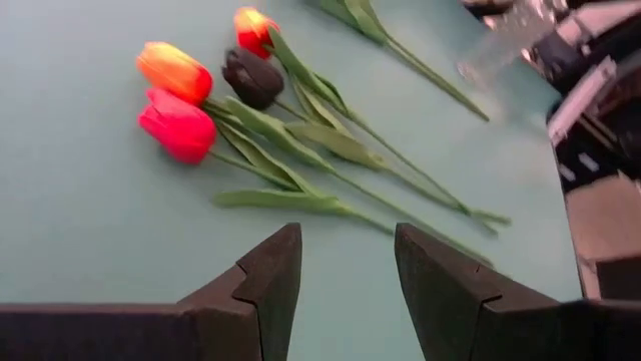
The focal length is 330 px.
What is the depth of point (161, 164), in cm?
19.7
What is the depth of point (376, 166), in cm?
28.8
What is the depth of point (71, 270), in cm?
15.3
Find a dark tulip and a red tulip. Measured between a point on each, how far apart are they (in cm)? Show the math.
Dark tulip: at (254, 79), depth ≈ 22.8 cm
Red tulip: at (176, 123), depth ≈ 18.5 cm
Offset in the image plane ≈ 5.3 cm
Depth offset = 22.8 - 18.5 = 4.3 cm
Distance = √(offset in the image plane² + depth offset²) = √(5.3² + 4.3²) = 6.8 cm
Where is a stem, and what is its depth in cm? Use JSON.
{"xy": [399, 49], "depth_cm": 40.6}
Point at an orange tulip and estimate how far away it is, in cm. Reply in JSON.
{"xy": [176, 74], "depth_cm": 19.4}
